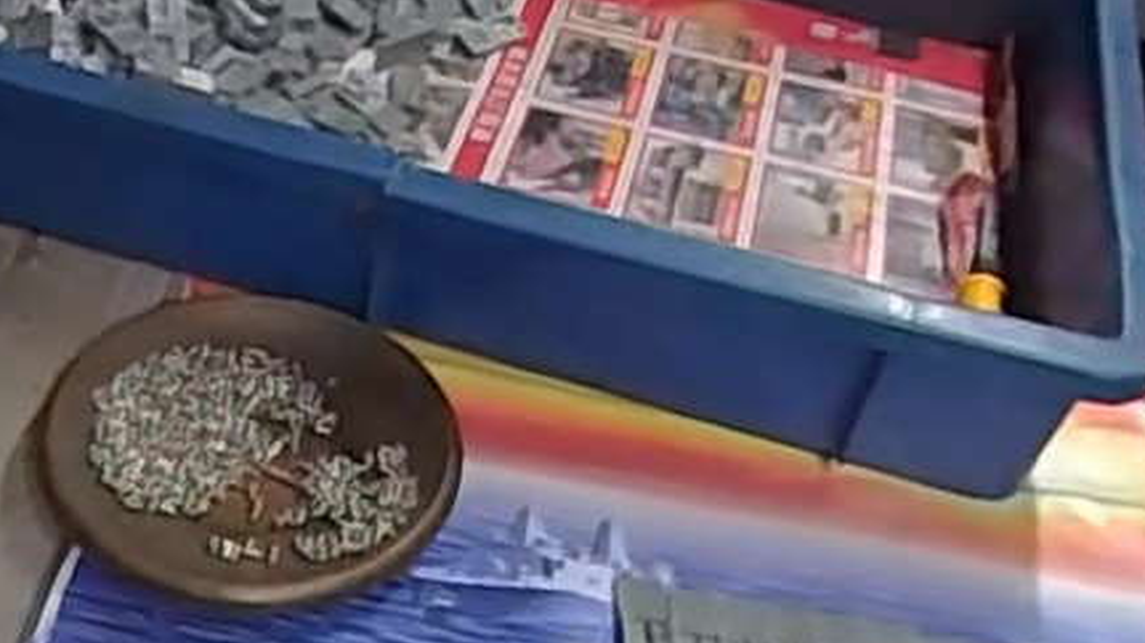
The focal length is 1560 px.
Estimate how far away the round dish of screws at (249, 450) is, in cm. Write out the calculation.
Edge pixels: (36, 450), (461, 450)
Physical size: about 12.1 cm
Size in pixels = 461 - 36 = 425 px
Depth = focal length * physical size / size in pixels = 1560 * 12.1 / 425 = 44.4 cm
